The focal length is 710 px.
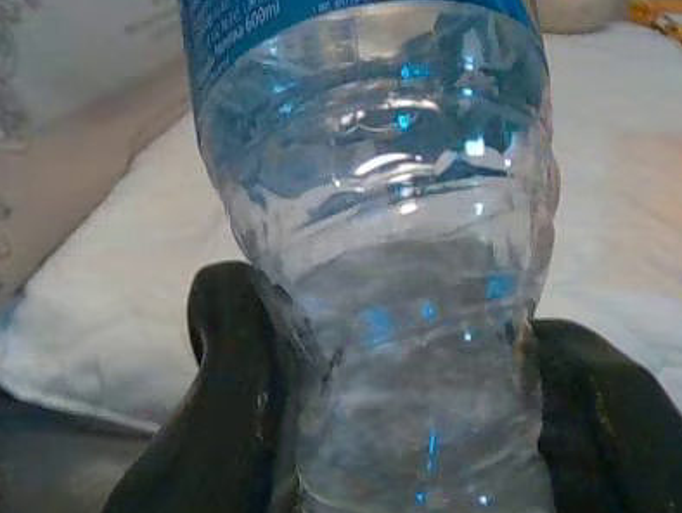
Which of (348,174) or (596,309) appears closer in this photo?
(348,174)

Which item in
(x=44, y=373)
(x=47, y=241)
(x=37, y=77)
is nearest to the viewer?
(x=44, y=373)

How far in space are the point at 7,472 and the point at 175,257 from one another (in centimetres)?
20.3

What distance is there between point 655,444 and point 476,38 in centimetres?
5.4

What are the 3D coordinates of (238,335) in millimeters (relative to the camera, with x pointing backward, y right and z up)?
(-83, -12, -9)

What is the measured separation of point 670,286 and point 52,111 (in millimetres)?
588

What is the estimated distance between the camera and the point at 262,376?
75 millimetres

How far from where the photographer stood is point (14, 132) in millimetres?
635

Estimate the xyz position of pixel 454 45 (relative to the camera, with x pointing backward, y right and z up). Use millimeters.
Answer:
(-91, 14, 27)

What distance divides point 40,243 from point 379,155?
538 mm

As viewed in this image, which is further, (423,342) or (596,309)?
(596,309)

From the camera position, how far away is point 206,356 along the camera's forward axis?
0.080m

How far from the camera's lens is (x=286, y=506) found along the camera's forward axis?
0.073 m

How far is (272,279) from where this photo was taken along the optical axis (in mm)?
90

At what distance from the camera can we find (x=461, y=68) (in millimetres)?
91

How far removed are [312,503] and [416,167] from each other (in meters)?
0.042

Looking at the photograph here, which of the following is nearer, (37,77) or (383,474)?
(383,474)

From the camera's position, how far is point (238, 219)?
96 mm

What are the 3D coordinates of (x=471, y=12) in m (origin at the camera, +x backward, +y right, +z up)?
(-0.091, 0.017, 0.031)

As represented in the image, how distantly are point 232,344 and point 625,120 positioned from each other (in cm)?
88.1

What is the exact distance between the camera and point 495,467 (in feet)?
0.259

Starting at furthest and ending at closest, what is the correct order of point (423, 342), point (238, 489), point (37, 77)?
1. point (37, 77)
2. point (423, 342)
3. point (238, 489)

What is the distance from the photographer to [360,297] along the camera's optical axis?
0.276 ft
